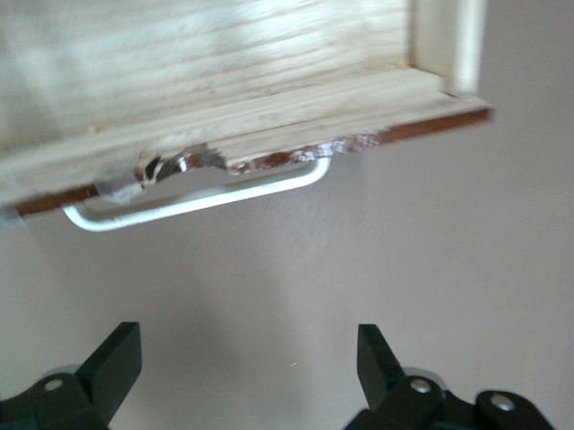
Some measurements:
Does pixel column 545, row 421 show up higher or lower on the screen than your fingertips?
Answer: lower
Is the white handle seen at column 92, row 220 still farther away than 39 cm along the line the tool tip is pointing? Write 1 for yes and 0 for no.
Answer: 0
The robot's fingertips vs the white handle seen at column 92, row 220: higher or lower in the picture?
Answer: lower
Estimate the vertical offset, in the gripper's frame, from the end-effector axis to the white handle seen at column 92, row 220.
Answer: 3.4 cm up
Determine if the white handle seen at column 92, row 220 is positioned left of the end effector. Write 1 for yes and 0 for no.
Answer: 1
